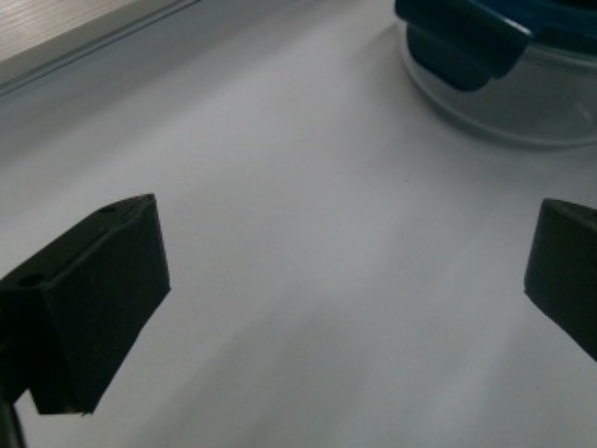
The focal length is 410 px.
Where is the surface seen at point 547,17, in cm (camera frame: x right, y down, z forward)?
(7.3, -6.1, 11.5)

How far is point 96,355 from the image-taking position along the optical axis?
73 mm

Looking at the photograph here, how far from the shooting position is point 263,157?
177mm

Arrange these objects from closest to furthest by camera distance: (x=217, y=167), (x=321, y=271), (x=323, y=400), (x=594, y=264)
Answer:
(x=594, y=264)
(x=323, y=400)
(x=321, y=271)
(x=217, y=167)

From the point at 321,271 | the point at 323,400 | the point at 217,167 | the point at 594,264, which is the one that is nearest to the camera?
the point at 594,264

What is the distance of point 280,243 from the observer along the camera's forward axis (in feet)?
0.508

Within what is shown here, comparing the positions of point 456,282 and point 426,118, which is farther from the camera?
point 426,118

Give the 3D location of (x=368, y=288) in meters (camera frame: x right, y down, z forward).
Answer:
(0.025, 0.023, 0.145)

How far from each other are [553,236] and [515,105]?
13.4 centimetres

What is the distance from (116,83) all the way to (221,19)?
0.230ft

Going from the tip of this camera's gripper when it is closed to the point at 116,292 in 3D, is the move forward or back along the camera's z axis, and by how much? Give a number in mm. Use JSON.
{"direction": "back", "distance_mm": 32}

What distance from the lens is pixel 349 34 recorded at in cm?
22.3

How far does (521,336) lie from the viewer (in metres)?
0.134

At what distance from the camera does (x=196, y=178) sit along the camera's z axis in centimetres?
17.2

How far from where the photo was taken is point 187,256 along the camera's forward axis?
0.153 m

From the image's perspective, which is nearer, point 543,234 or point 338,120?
point 543,234

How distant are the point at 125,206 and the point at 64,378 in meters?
0.037

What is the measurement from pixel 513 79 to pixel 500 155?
55mm

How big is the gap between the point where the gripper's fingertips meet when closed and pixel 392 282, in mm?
44

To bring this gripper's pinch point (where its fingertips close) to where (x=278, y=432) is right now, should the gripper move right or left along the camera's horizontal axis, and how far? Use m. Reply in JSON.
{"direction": "left", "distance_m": 0.021}

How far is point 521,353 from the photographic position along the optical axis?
131 mm

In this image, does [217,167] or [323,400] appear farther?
[217,167]

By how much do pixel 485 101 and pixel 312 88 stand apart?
8.5 cm

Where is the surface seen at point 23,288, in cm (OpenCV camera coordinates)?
(-4.1, 1.0, 6.2)

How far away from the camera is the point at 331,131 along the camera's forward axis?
185mm

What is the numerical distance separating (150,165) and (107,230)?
10.4cm

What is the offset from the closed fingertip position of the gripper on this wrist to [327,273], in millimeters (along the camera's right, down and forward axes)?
(-5, 16, 37)
